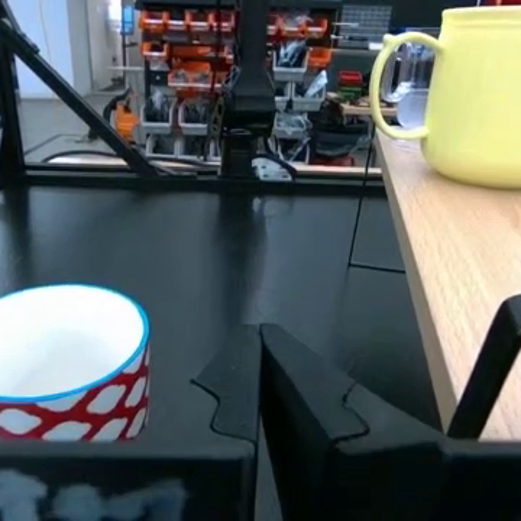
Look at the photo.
**Measure the sideways offset of the patterned mug seen at 39,359 from the jaws. (Unit: millimeters) Digits only. Use signs: + is left.**
93

**From the camera's perspective on the wrist, up or down to point at the patterned mug seen at 39,359?**
down

**fingertips to the patterned mug seen at 39,359, forward component along the tool axis only? (Unit: millimeters) Digits only.**
96

